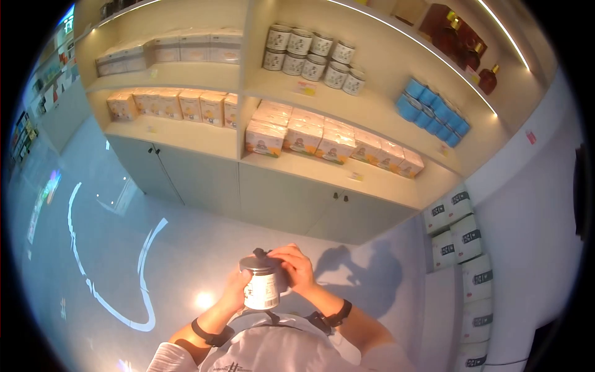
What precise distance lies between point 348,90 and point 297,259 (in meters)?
0.673

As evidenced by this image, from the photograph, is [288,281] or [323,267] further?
[323,267]

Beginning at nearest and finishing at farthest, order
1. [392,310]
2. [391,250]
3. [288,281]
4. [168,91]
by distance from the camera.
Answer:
[288,281], [168,91], [392,310], [391,250]

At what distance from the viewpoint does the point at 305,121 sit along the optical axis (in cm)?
87.2

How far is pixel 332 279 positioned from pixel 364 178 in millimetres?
958

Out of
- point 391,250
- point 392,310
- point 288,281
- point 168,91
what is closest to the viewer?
point 288,281

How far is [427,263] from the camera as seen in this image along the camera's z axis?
1.692m

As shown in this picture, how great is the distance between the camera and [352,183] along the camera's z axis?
0.940 meters

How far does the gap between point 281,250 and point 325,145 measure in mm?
627

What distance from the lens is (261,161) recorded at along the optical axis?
0.875m

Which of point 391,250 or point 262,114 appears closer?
point 262,114

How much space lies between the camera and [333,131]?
88.1 centimetres

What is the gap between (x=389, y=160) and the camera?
3.235 ft

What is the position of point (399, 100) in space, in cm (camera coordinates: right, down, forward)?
(49.6, -44.9, 75.5)

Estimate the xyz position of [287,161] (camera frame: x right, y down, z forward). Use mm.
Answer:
(-49, -149, 899)

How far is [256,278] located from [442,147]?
95.8 centimetres

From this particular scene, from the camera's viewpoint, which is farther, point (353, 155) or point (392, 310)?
point (392, 310)

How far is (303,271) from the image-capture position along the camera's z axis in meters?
0.379

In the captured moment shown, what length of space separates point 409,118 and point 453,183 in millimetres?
579

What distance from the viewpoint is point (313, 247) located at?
171.5 centimetres

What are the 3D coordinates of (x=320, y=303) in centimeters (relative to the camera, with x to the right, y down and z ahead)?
(5.2, 25.6, 38.6)

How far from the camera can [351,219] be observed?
2360mm

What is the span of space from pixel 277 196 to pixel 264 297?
6.809 feet
